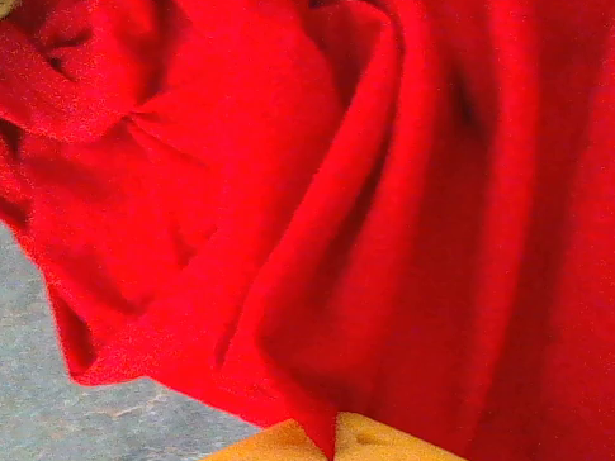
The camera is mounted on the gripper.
Find out if the t-shirt located at x=368, y=179 is farther than 9cm from the camera
(A) Yes (B) No
Answer:
(A) Yes
What margin of depth does the spot at x=189, y=47 have over the spot at x=422, y=44?
(A) 3.7cm (B) 5.8cm
Answer:
(B) 5.8cm
How do the spot at x=173, y=189 and the spot at x=479, y=117 compare, which is closer to the camera?
(A) the spot at x=173, y=189 (B) the spot at x=479, y=117
Answer:
(B) the spot at x=479, y=117
Depth reading at the spot at x=481, y=329?
(A) 15.9cm (B) 4.9cm (C) 8.8cm (D) 2.7cm
Answer:
(A) 15.9cm
Camera distance of the spot at x=596, y=94?
(A) 14.7cm (B) 25.5cm
Answer:
(A) 14.7cm
Could you estimate how far the spot at x=534, y=108 is from the camera?
(A) 9.5cm (B) 39.5cm (C) 15.3cm (D) 24.6cm
Answer:
(C) 15.3cm
how far is it the spot at x=481, y=329 to the t-shirt located at x=368, y=179
(A) 3.2cm (B) 6.2cm
Answer:
(B) 6.2cm
